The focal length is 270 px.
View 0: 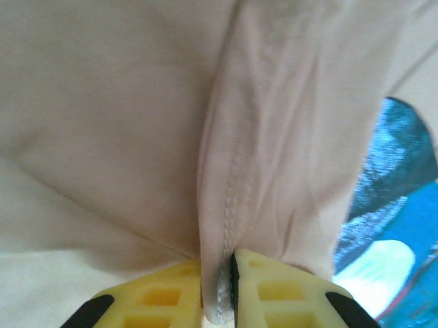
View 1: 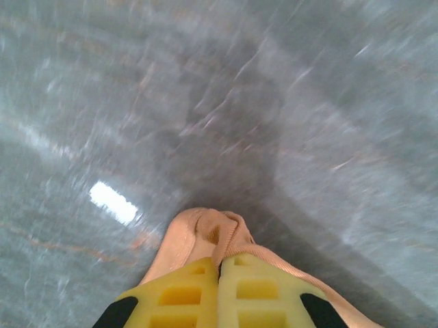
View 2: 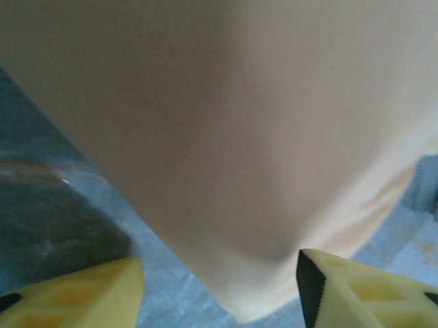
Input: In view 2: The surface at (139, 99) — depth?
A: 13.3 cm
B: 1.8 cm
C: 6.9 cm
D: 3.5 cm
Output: C
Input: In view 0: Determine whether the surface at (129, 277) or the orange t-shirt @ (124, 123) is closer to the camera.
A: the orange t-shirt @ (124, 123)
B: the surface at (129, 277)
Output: A
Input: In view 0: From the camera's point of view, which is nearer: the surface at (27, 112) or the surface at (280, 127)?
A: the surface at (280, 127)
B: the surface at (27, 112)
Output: B
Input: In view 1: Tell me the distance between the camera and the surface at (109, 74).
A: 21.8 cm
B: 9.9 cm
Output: B
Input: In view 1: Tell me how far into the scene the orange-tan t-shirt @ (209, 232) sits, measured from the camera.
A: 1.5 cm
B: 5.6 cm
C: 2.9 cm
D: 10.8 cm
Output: D
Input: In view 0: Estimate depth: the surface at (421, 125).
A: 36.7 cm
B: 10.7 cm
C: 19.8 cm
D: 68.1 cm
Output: B
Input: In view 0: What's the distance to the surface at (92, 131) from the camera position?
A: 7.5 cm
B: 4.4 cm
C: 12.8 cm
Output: A
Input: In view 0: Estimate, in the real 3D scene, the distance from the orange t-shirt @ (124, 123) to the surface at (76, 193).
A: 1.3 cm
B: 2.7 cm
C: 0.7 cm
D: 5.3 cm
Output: B
